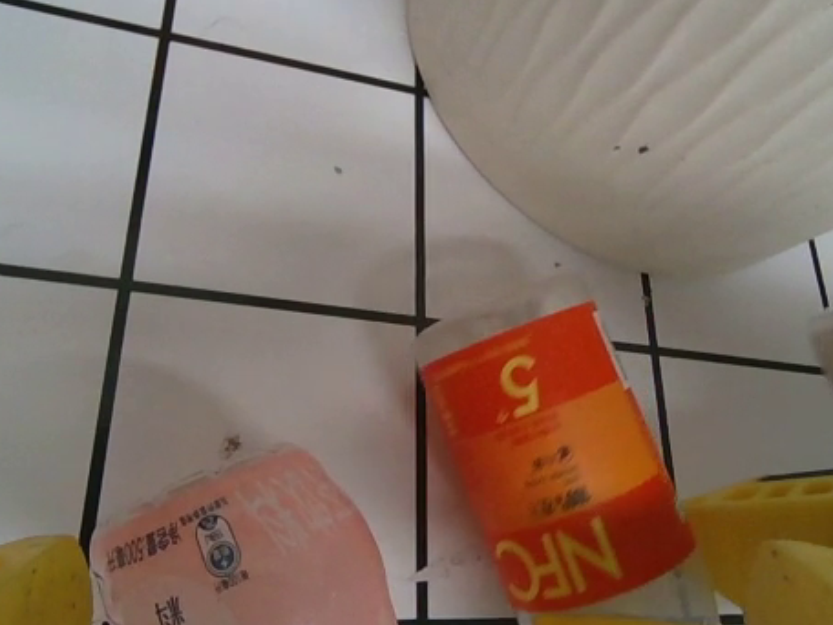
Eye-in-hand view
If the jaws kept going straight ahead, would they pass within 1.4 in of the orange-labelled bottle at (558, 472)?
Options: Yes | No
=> No
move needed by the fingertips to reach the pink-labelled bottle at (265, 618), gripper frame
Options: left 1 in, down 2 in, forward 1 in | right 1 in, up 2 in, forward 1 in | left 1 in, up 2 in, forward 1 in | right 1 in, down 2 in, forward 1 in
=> left 1 in, down 2 in, forward 1 in
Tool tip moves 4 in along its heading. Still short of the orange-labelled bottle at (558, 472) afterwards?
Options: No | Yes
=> No
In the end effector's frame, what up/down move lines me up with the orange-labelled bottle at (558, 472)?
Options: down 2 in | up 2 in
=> down 2 in
